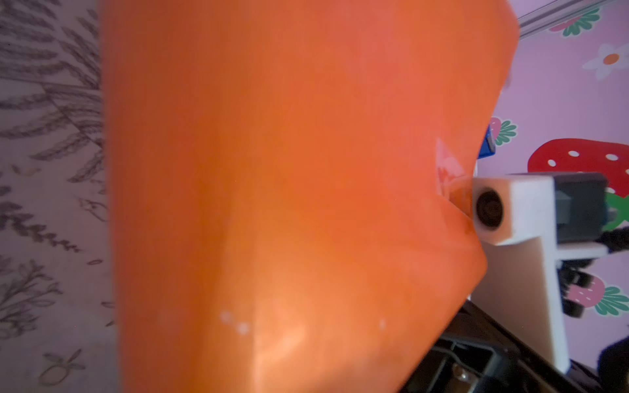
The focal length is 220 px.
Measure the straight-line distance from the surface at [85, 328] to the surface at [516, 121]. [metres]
0.767 metres
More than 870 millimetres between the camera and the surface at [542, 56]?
No
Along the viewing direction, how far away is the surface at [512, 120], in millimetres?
529 millimetres
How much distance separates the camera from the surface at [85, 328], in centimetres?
7.4 centimetres
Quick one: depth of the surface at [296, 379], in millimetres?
64 millimetres
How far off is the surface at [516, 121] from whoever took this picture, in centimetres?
52.4 centimetres
